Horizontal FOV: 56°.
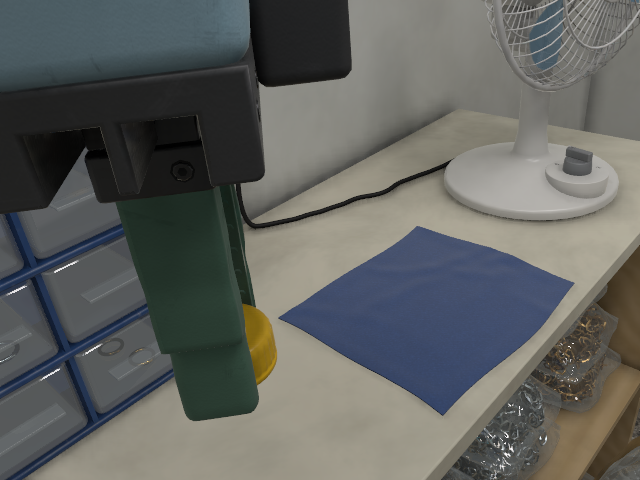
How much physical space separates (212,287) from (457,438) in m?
0.342

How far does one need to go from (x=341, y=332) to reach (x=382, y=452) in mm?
137

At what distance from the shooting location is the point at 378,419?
453 millimetres

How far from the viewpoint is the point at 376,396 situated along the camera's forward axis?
1.553ft

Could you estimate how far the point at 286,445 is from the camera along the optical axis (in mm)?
440

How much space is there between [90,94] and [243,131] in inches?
0.93

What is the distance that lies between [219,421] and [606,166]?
573 millimetres

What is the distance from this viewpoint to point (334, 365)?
50.8 cm

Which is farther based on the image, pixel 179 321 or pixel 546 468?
pixel 546 468

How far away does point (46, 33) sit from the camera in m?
0.085

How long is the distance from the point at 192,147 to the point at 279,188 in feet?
2.188

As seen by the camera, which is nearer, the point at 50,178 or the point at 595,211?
the point at 50,178

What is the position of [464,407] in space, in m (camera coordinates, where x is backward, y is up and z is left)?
(-0.456, -0.128, -0.110)

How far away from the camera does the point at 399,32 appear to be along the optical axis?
0.873 metres

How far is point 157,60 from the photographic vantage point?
0.089 metres

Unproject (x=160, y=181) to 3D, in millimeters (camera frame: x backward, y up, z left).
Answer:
(-125, 12, 33)

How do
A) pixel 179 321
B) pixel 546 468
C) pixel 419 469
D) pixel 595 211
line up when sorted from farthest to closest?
pixel 546 468
pixel 595 211
pixel 419 469
pixel 179 321

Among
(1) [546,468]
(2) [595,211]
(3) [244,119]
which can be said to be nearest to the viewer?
(3) [244,119]

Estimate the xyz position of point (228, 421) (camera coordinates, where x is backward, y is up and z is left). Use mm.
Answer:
(-465, -142, 71)

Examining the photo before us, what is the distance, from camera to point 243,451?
1.439ft

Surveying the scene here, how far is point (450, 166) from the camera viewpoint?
794 mm

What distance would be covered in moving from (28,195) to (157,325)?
55 mm

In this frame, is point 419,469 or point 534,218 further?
point 534,218
